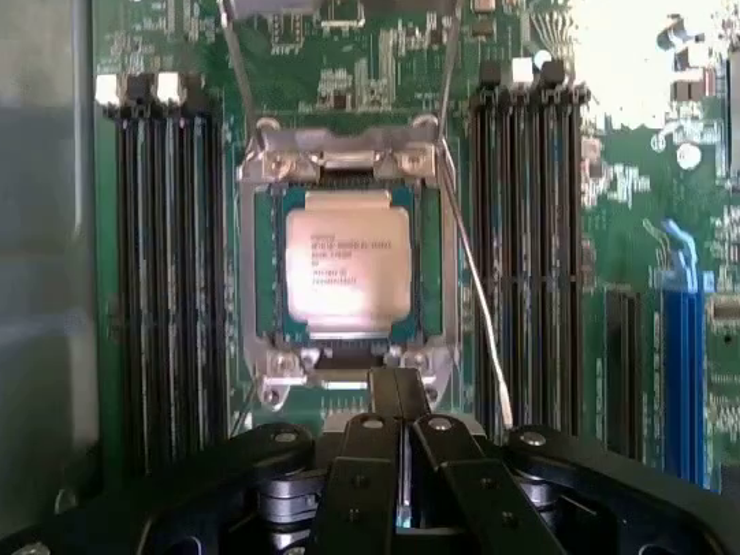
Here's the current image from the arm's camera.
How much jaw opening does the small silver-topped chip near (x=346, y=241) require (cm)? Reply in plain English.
The small silver-topped chip near (x=346, y=241) is approximately 4.2cm in width.
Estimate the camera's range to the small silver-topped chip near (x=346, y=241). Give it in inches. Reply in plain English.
The depth of the small silver-topped chip near (x=346, y=241) is 7.2in.
